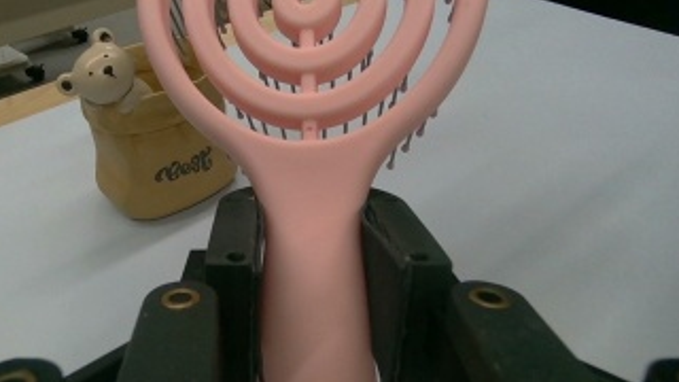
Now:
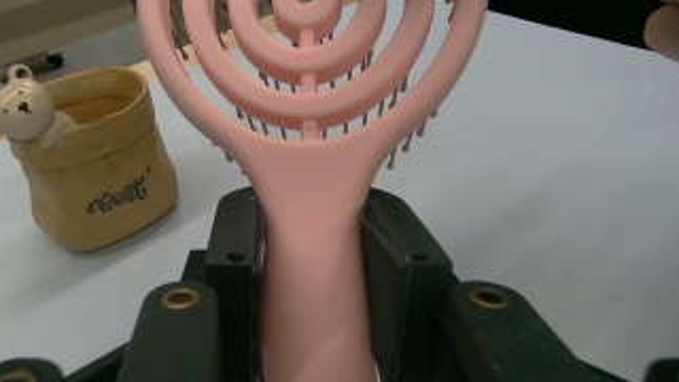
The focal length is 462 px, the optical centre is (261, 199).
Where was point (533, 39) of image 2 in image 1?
[592, 28]
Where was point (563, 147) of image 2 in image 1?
[628, 138]
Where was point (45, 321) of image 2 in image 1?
[112, 284]
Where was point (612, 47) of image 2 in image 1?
[677, 39]
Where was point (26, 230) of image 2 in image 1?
[86, 196]
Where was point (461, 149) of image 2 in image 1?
[522, 136]
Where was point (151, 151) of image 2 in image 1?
hidden
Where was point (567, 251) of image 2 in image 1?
[637, 242]
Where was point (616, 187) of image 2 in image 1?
out of view
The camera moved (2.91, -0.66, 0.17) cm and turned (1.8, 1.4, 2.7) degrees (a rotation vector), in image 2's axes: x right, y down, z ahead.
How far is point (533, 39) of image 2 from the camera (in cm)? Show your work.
Same point in image 1: (592, 28)
Lens distortion: small
Corrected for the turn = (592, 28) rotated by (-1.8, -1.4, -2.7) degrees = (564, 32)
Shift in x = 564 − 533 = 31 px
Pixels from centre = 564 − 261 = 303 px
Depth = (focal length × move right − pixels from centre × move ahead) ÷ shift = (462 × 2.91 − 303 × 0.17) ÷ 31 = (1344.42 − 51.51) ÷ 31 = 1292.91 ÷ 31 = 41.7 cm
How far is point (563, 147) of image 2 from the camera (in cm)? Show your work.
Same point in image 1: (628, 138)
Lens distortion: small
Corrected for the turn = (628, 138) rotated by (-1.8, -1.4, -2.7) degrees = (606, 137)
Shift in x = 606 − 563 = 43 px
Pixels from centre = 606 − 261 = 345 px
Depth = (focal length × move right − pixels from centre × move ahead) ÷ shift = (462 × 2.91 − 345 × 0.17) ÷ 43 = (1344.42 − 58.65) ÷ 43 = 1285.77 ÷ 43 = 29.9 cm
